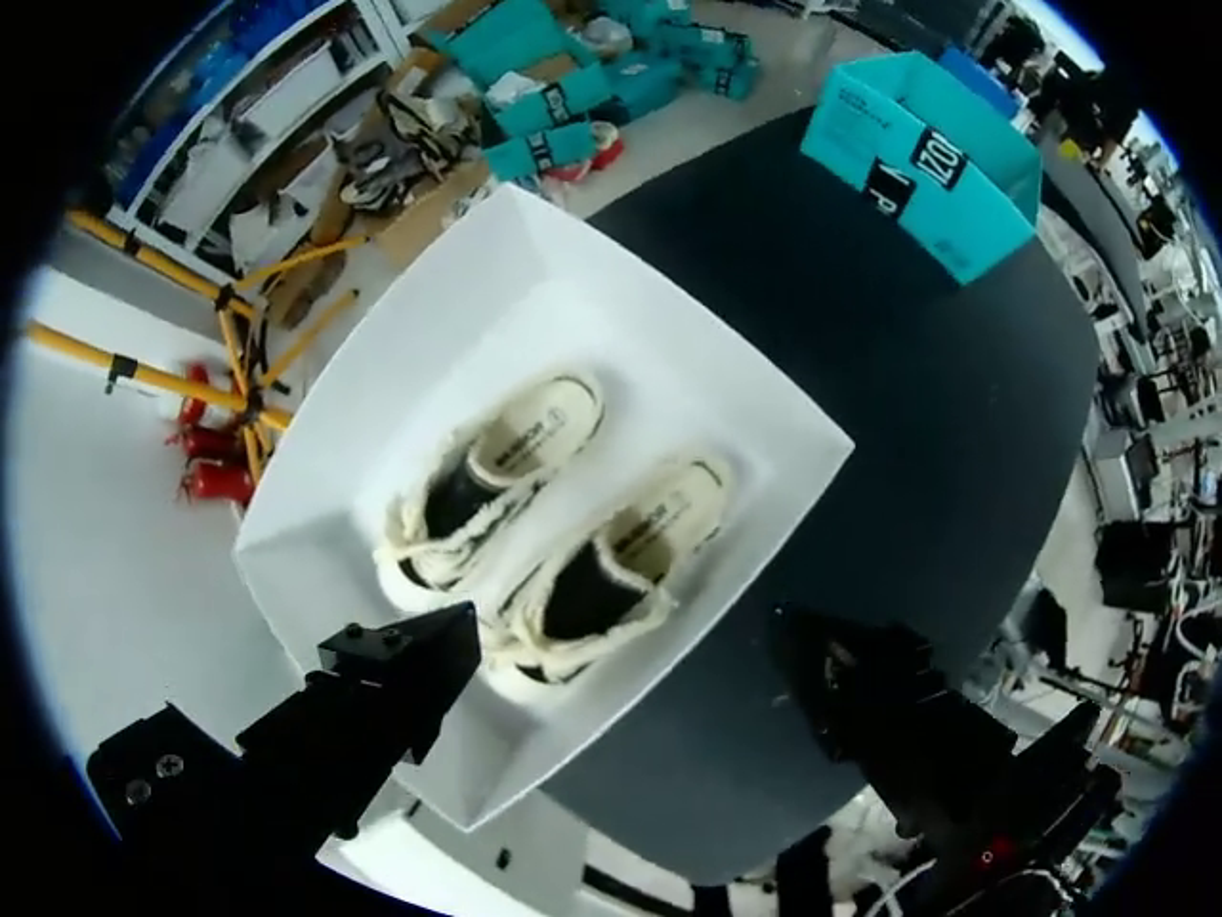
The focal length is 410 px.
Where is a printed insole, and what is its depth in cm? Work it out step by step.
Pixel: (676, 514)
Endpoints: (647, 486), (696, 545)
Apparent span = sqrt((696 - 647)^2 + (545 - 486)^2) = 77 px
Real span ≈ 6.0 cm
Depth = focal length * real span / apparent span = 410 * 6.0 / 77 = 31.9 cm
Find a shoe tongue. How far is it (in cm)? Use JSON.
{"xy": [596, 591], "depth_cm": 26.8}
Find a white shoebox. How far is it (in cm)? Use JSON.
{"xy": [524, 291], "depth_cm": 35.4}
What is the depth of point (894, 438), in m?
0.338
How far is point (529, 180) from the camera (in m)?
1.090
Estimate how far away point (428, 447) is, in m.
0.357
